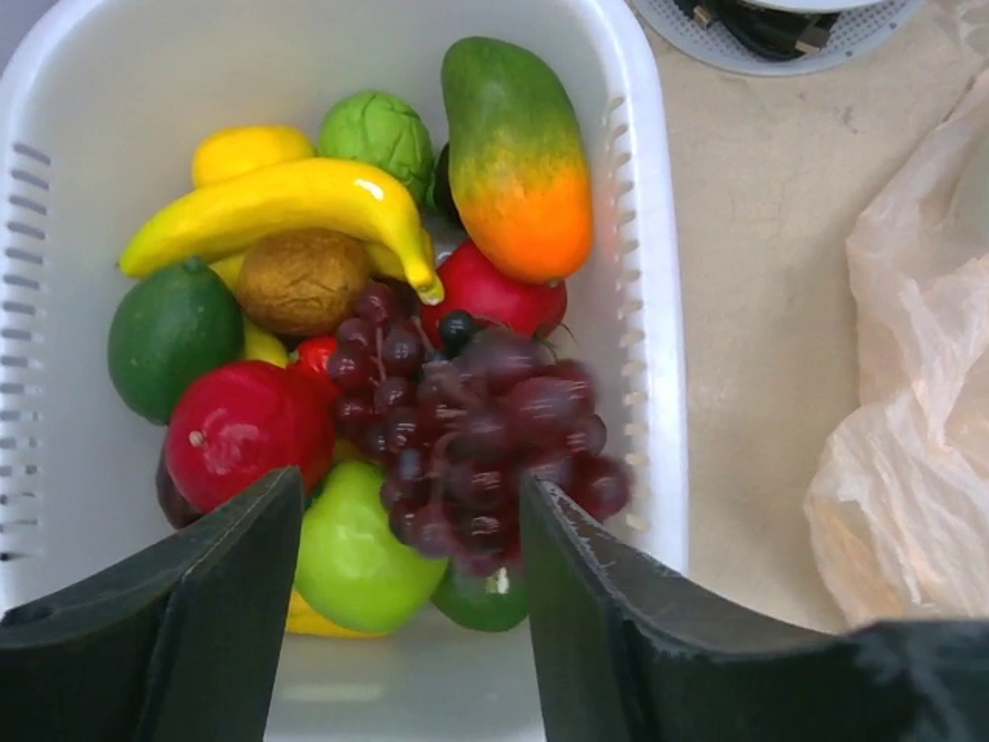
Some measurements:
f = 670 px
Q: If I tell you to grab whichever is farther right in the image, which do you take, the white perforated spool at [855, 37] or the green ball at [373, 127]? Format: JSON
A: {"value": "the white perforated spool"}
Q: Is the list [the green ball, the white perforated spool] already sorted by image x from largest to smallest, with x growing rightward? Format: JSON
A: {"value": "no"}
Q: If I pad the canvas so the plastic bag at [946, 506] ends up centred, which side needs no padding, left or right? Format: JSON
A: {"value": "left"}
